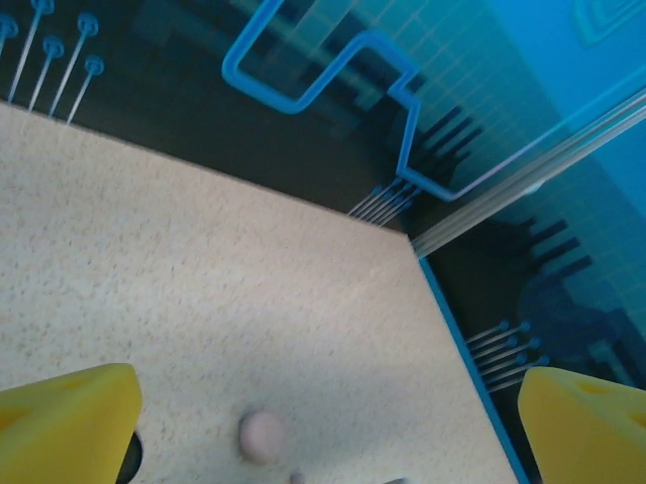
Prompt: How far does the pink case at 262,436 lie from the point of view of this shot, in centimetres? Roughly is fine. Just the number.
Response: 39

